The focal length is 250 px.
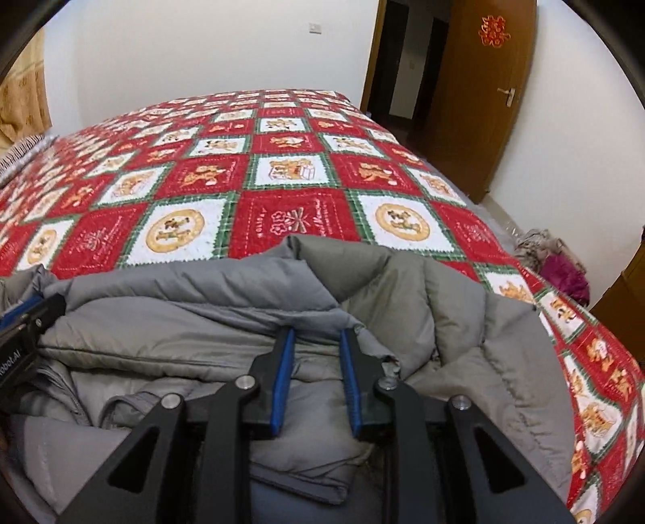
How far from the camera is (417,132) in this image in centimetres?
217.9

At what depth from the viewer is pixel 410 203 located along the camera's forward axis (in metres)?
0.23

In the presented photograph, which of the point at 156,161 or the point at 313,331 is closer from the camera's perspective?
the point at 313,331

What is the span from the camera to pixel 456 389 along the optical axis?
0.300 feet

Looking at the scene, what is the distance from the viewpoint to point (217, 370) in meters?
0.10

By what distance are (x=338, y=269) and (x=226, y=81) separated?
1.81 m

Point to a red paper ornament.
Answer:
(494, 30)

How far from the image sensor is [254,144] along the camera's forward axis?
0.979ft

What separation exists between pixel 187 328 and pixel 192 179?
18.8 cm

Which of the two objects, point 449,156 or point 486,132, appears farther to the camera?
point 449,156

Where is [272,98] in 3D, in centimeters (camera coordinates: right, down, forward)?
(-12.6, -52.7, 58.7)

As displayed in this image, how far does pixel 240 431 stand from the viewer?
5.6cm

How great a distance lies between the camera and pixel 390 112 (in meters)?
2.93

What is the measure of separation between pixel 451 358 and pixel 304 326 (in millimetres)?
80

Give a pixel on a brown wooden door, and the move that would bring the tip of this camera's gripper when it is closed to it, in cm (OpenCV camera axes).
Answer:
[483,100], offset (128.0, -137.4, 106.4)

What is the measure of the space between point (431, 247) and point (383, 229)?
0.04m

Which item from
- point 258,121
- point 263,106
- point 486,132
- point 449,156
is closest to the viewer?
point 258,121

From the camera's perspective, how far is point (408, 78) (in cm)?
248.5

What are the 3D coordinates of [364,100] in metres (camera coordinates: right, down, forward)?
(0.382, -1.379, 1.565)
